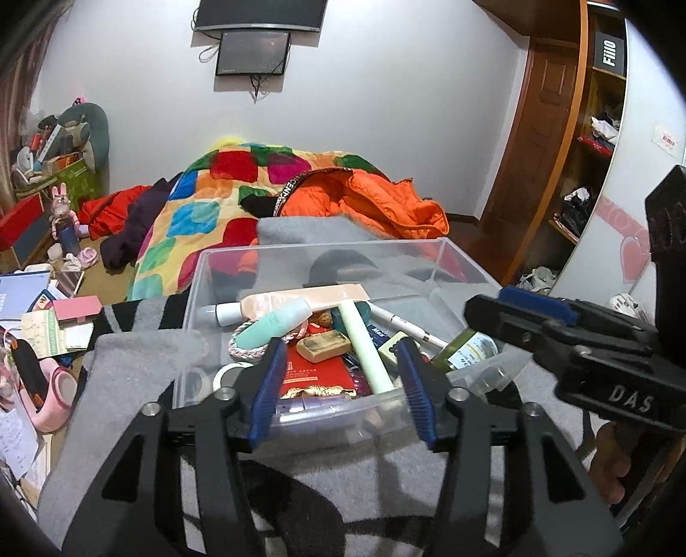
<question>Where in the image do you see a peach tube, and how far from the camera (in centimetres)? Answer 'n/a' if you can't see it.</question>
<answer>(300, 298), 22 cm</answer>
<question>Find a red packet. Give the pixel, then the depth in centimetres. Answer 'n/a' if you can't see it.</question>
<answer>(313, 373), 18 cm</answer>
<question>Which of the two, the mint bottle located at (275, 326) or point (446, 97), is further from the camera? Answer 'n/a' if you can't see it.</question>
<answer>point (446, 97)</answer>
